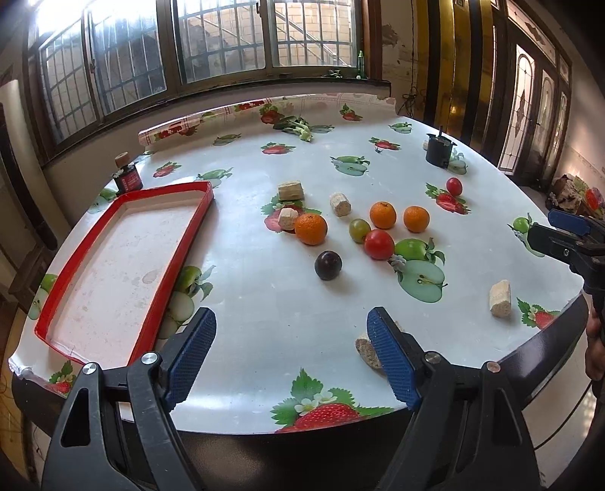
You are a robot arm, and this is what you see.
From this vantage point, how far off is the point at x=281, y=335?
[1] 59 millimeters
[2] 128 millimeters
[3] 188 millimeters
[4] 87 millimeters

[3]

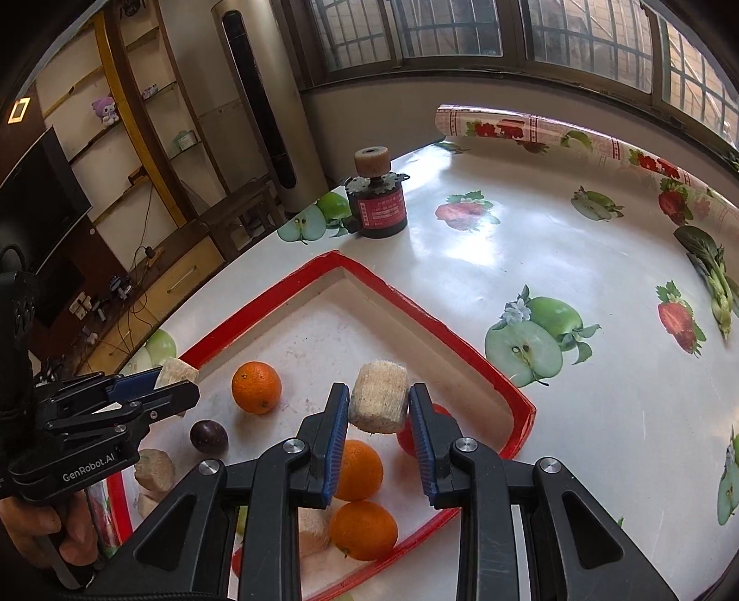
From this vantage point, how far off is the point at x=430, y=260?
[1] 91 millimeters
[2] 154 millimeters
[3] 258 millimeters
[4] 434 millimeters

[3]

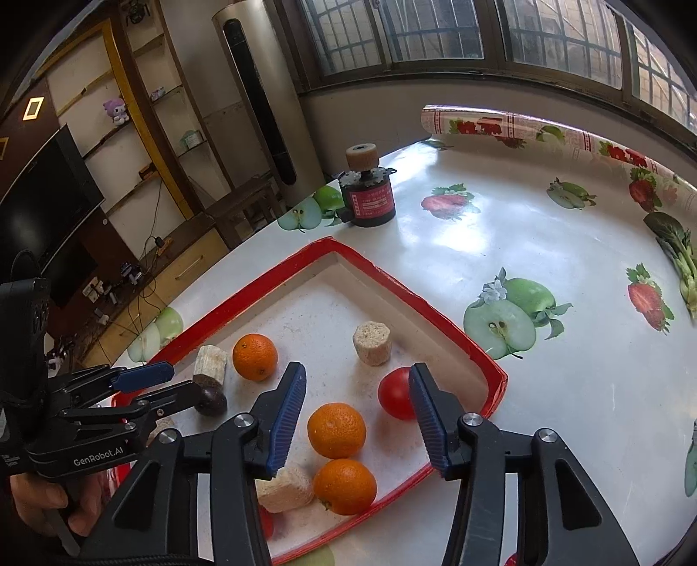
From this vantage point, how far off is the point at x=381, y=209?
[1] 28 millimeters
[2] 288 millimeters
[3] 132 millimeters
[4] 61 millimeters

[2]

